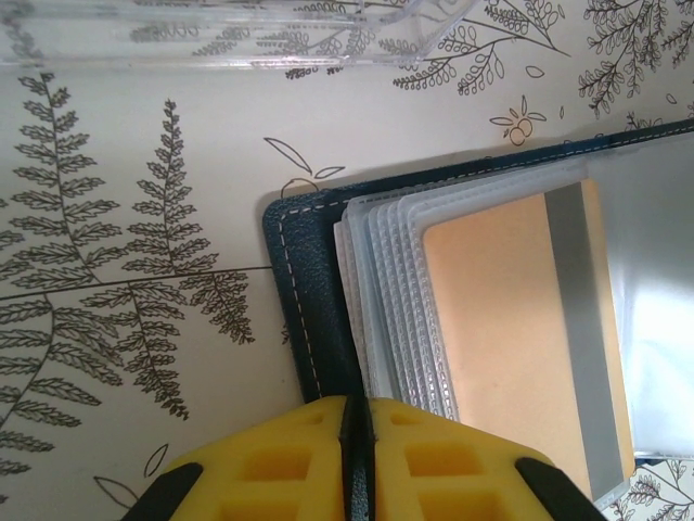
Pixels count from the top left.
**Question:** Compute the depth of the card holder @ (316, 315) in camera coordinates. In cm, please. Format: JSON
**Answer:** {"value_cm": 9.0}

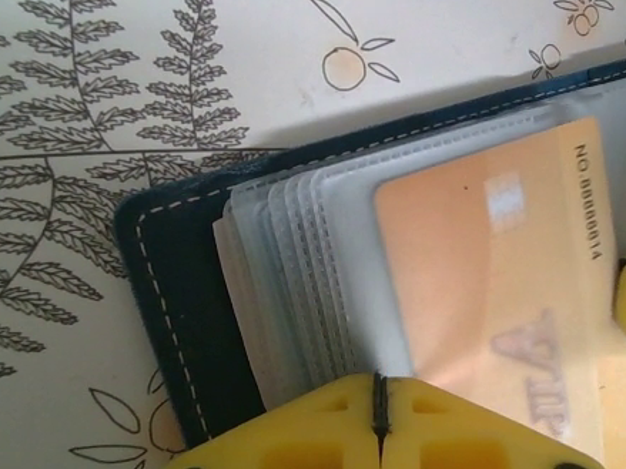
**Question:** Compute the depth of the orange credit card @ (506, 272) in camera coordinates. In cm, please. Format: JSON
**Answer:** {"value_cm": 10.3}

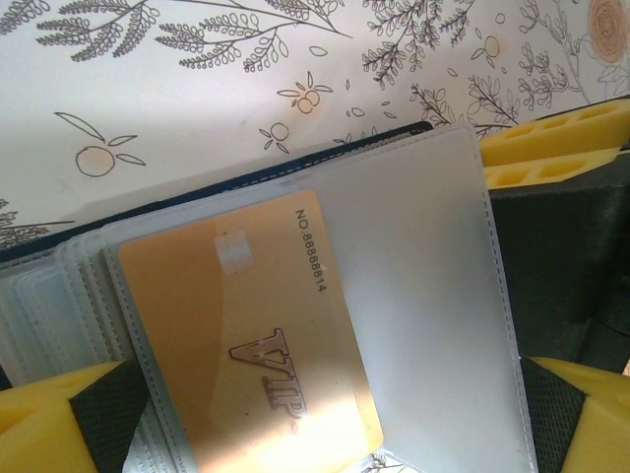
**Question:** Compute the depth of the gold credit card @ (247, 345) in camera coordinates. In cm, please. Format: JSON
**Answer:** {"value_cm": 9.3}

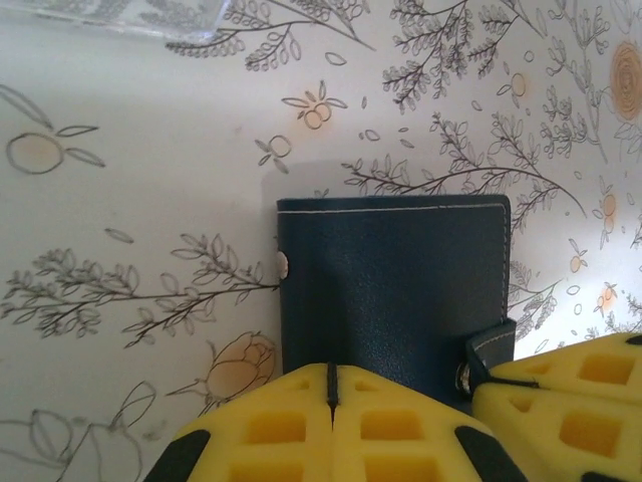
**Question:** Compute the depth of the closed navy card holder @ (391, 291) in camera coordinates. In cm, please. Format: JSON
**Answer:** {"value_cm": 10.2}

